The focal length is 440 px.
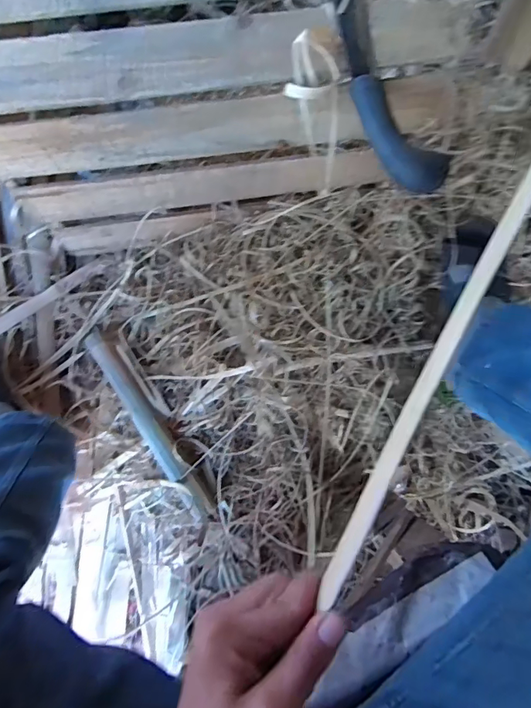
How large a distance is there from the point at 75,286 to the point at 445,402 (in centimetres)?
66.7

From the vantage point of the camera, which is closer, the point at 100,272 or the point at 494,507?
the point at 494,507

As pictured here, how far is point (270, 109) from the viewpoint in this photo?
490 millimetres

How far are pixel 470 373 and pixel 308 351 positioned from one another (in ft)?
0.748

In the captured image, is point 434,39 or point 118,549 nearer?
point 434,39

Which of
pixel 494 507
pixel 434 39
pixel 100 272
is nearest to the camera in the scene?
pixel 434 39

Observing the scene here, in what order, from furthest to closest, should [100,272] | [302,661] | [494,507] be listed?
1. [100,272]
2. [494,507]
3. [302,661]

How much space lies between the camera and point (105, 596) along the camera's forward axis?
0.709 m

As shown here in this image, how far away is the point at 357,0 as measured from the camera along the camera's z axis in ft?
1.552

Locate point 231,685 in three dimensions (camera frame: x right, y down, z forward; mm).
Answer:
(-18, 163, 233)

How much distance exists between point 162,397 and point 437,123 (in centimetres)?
56.3

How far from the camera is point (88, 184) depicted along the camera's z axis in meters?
0.608

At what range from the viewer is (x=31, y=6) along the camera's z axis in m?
0.462

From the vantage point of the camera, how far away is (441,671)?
390mm

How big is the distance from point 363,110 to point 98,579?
75.2cm

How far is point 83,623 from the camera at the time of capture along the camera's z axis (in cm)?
70.1

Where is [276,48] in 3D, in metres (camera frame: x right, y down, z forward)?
(0.011, -0.335, 0.460)

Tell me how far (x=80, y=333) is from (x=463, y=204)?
0.658m

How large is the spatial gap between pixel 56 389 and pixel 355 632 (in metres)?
0.575

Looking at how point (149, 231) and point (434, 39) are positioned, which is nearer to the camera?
point (434, 39)

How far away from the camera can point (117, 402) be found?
777 mm

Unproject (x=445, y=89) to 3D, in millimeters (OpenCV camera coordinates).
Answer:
(206, -305, 494)

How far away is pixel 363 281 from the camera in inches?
27.35
